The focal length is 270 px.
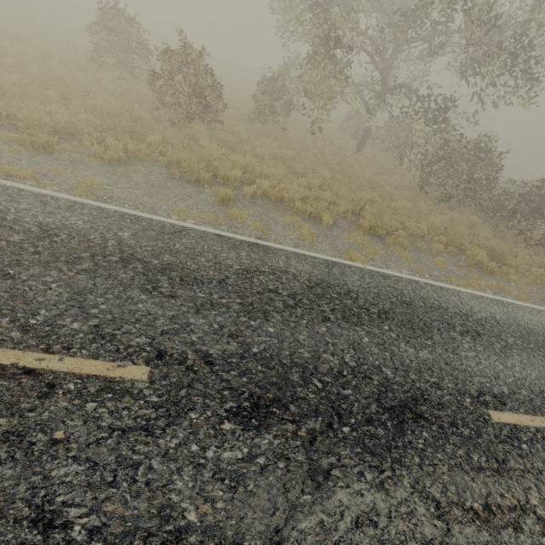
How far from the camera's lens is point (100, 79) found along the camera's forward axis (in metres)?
12.7

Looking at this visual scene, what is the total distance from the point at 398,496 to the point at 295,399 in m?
1.50

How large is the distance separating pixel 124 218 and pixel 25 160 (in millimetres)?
3298

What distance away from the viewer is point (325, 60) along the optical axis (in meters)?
10.2

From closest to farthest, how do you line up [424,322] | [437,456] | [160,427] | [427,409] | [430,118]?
1. [160,427]
2. [437,456]
3. [427,409]
4. [424,322]
5. [430,118]

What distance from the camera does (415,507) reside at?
3043mm

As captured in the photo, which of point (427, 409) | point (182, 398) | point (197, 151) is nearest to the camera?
point (182, 398)

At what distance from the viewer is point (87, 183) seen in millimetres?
6332

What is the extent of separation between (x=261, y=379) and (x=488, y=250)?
1134 centimetres

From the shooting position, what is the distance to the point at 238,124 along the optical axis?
46.3 ft

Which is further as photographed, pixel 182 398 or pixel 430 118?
pixel 430 118

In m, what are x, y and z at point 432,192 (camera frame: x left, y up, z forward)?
(-8.88, 4.47, 15.15)

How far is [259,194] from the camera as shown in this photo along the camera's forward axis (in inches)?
336

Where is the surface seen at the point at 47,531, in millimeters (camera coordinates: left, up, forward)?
(1779, -2048, 2152)

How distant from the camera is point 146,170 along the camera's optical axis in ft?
25.5

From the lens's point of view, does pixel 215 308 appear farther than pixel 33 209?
No

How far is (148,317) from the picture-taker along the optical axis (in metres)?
3.87

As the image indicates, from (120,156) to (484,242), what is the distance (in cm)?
1332

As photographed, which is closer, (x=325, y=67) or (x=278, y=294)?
(x=278, y=294)

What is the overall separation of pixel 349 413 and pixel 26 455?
346 centimetres

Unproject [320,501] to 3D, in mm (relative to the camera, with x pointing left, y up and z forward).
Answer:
(-498, -2375, 2820)

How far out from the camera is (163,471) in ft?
8.64

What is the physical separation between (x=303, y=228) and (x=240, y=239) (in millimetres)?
2319
